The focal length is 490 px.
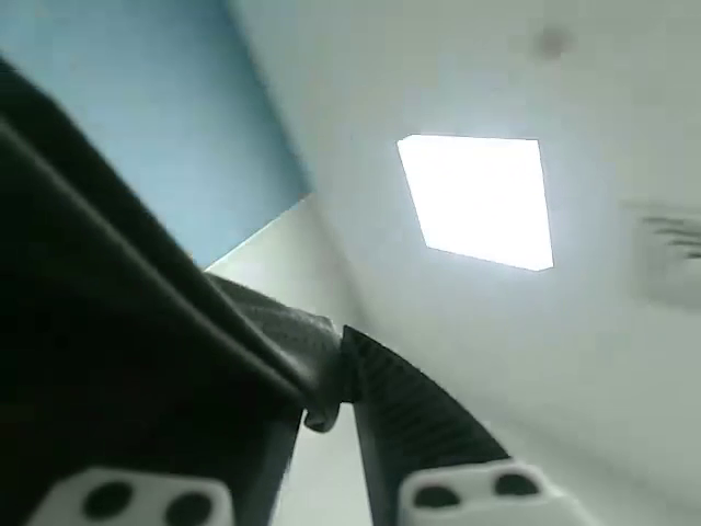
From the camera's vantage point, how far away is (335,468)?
9.446ft

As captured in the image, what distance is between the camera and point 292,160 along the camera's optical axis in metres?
2.443

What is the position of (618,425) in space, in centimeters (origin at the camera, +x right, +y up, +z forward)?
(115.1, -72.3, 221.1)

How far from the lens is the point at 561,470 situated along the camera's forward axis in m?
2.480

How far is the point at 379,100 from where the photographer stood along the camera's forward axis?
6.218ft

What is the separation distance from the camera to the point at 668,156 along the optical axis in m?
1.381

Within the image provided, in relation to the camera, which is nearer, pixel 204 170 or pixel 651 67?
pixel 651 67

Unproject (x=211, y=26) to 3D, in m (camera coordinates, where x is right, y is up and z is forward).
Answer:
(-0.607, 0.970, 2.033)

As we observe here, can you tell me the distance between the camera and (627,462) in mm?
2319

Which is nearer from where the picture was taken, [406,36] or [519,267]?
[406,36]

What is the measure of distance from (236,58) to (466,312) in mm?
1554

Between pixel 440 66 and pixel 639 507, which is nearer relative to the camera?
pixel 440 66

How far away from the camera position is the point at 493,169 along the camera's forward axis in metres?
1.767

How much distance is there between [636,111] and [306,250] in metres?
1.749

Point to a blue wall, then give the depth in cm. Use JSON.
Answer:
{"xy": [142, 99], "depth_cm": 195.6}

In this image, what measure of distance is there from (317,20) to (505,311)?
1.428m

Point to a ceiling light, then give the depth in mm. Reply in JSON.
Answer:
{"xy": [482, 197], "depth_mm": 1884}

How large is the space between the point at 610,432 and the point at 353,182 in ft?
5.400

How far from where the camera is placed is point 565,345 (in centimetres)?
210.7
